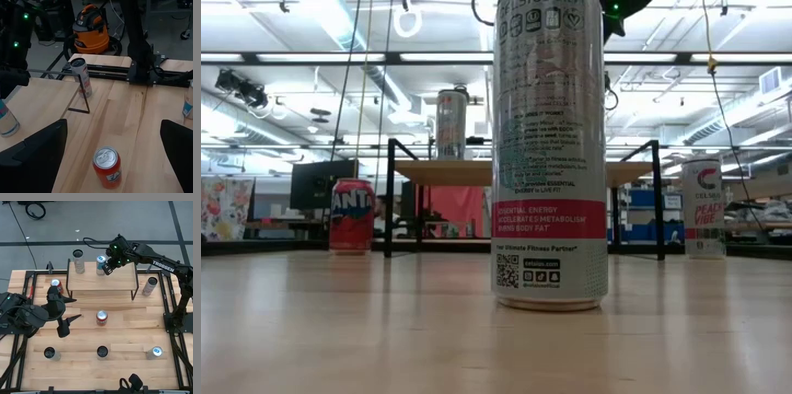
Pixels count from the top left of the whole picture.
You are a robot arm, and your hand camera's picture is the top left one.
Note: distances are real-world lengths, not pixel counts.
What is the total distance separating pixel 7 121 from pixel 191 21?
277.2 cm

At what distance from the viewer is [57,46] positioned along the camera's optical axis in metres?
3.028

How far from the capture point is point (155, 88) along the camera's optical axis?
2.271 feet

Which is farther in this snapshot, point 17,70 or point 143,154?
point 143,154

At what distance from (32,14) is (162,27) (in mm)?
3075

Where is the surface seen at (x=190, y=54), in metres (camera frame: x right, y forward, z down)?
(1.255, 2.280, -0.554)

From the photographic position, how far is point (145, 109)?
0.624 meters

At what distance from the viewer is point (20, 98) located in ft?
1.759

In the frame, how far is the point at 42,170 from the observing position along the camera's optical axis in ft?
0.233

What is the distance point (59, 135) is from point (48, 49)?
10.272 ft

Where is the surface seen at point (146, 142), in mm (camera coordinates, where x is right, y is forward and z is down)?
(155, 530, 141)

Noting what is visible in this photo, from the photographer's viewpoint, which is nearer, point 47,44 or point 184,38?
point 184,38

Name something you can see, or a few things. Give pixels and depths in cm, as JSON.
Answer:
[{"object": "board", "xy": [41, 99], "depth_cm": 52.2}]

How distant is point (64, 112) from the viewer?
47.6cm

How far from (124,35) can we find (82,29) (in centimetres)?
90.2

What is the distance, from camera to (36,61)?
9.075 ft

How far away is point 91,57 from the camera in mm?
916

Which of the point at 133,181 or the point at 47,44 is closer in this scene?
the point at 133,181
